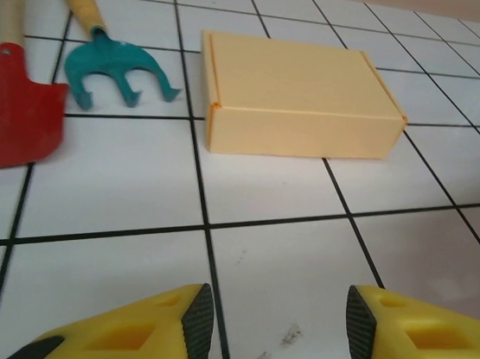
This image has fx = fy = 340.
### In a selfie-style mirrored version of this photo, is the red toy shovel on the right side?
yes

### If the robot turns its camera a little to the right, does the red toy shovel move toward the middle of the view?
no

